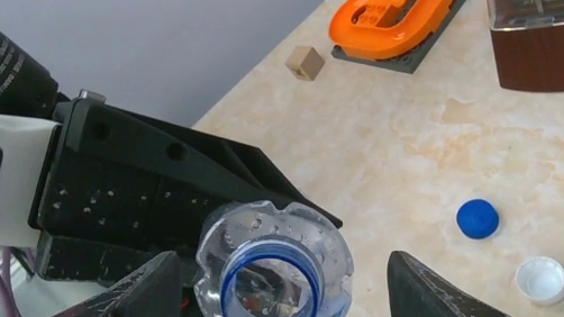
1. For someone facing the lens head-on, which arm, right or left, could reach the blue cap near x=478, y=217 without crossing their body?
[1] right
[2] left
2
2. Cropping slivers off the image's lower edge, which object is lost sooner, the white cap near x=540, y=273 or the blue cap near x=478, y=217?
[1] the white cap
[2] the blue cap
1
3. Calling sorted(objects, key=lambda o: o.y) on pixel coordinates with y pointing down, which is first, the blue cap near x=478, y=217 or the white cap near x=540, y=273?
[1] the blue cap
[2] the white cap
1
